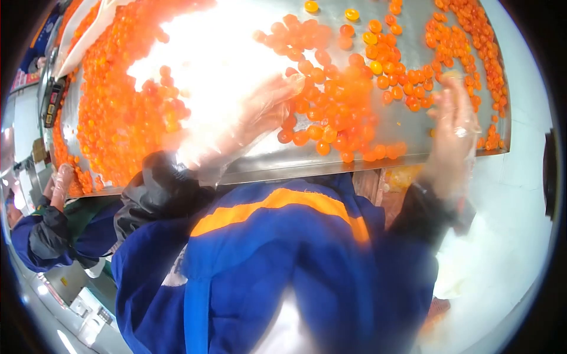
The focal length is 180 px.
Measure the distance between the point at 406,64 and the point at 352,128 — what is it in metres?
0.186

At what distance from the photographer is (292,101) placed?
11.47 inches

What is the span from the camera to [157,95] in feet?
0.968

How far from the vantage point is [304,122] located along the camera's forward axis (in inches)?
12.04

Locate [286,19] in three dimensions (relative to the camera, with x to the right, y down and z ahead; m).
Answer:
(0.016, -0.269, 0.231)

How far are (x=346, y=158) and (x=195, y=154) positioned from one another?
0.806 ft

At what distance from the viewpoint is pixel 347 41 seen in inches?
9.39

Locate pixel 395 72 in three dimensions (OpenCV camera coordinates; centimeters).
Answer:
(21.1, -18.5, 24.1)

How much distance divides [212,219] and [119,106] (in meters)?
0.402

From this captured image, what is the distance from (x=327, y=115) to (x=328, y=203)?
153 millimetres

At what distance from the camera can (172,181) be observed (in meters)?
0.213

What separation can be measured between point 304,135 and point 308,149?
28 millimetres

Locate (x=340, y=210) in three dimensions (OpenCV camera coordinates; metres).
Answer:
(0.078, 0.044, 0.214)

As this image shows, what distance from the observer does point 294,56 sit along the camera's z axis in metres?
0.263

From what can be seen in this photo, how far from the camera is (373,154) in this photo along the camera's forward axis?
0.302 meters

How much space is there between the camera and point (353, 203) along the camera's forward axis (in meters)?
0.270

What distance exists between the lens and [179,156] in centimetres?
21.8
